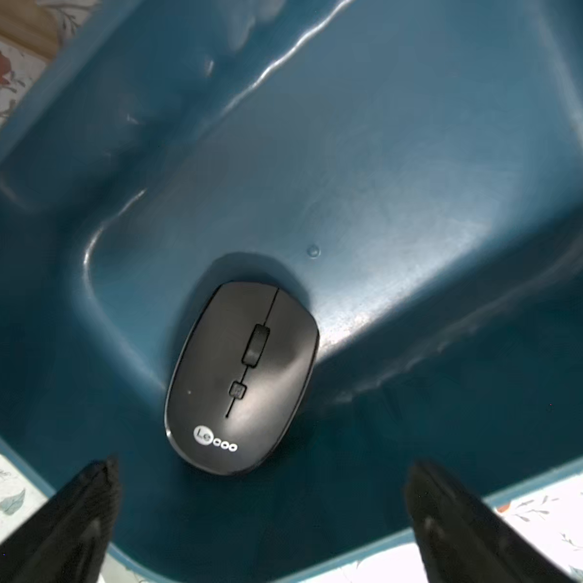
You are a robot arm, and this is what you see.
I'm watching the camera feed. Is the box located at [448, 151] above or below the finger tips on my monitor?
above
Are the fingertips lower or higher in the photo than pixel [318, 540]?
higher
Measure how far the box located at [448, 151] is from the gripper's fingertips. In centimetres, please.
~12.9 centimetres
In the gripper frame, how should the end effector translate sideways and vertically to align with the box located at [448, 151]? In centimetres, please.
7.4 centimetres to the right; 7.6 centimetres up
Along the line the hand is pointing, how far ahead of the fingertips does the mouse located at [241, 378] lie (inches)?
~1.7 inches
